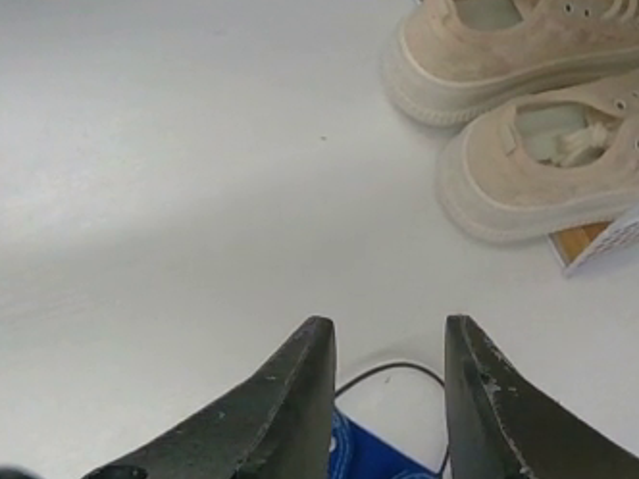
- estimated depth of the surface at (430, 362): 46.4 centimeters
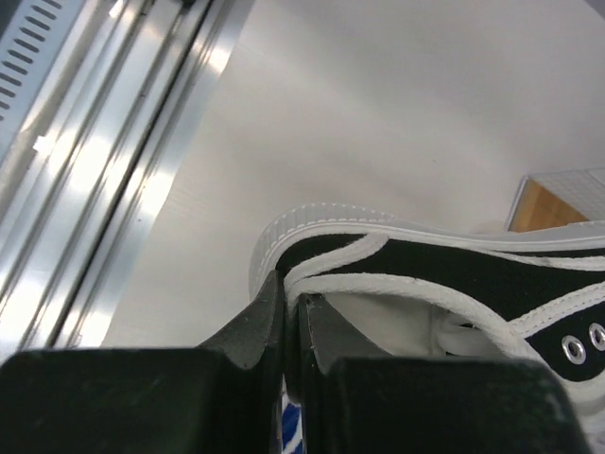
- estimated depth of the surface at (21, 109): 31.1 centimeters
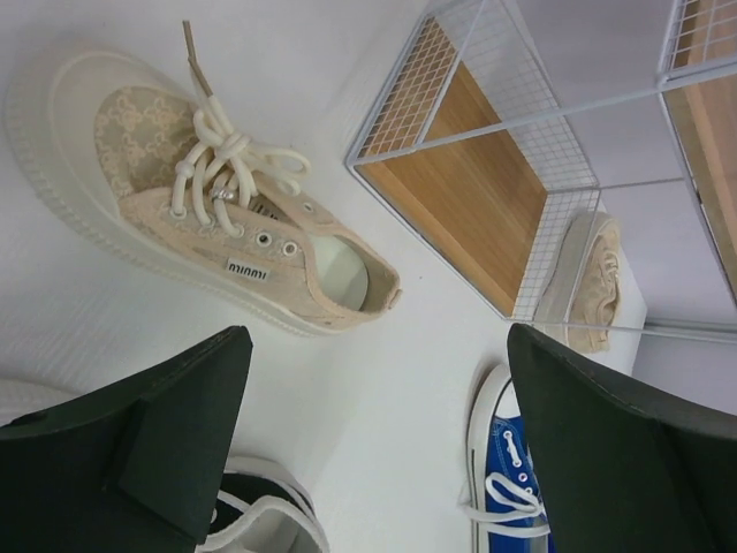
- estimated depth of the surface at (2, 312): 23.5 centimeters
